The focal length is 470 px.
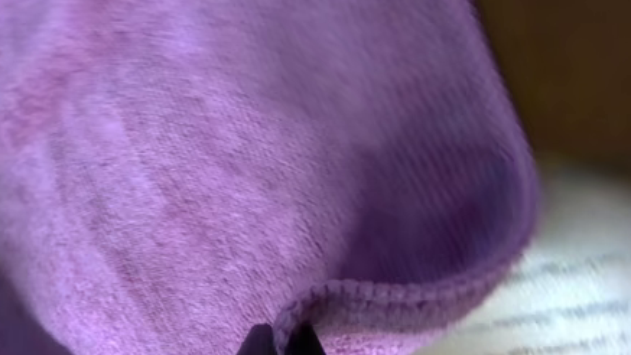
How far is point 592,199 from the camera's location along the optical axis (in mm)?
94

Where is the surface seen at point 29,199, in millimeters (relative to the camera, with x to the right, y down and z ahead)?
(-117, 9, 181)

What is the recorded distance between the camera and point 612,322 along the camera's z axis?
100mm

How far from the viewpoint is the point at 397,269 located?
0.116 metres

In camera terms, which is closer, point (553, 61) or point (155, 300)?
point (553, 61)

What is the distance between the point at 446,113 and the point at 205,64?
2.42 inches

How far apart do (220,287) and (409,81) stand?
0.085m

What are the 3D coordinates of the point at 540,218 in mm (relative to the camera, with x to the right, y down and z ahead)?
(46, 8, 99)

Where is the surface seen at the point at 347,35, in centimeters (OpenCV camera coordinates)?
(0.7, -3.1, 10.3)

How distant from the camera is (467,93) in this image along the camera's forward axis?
0.318 feet

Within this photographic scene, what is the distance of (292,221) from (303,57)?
0.043m

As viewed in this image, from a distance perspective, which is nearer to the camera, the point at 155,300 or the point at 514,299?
the point at 514,299

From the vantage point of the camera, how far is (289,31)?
4.26 inches

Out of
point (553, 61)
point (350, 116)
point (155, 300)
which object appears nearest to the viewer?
point (553, 61)

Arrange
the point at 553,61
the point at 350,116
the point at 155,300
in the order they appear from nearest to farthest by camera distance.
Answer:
the point at 553,61, the point at 350,116, the point at 155,300

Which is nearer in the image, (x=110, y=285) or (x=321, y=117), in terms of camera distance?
(x=321, y=117)

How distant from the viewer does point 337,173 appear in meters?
0.116

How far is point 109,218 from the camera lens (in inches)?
6.29

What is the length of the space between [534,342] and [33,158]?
174 mm

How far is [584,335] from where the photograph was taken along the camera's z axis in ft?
0.340

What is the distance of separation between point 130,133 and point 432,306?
9.9 cm

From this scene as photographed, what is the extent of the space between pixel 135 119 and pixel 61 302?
0.354ft

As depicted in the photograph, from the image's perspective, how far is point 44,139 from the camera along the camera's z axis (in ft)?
0.533
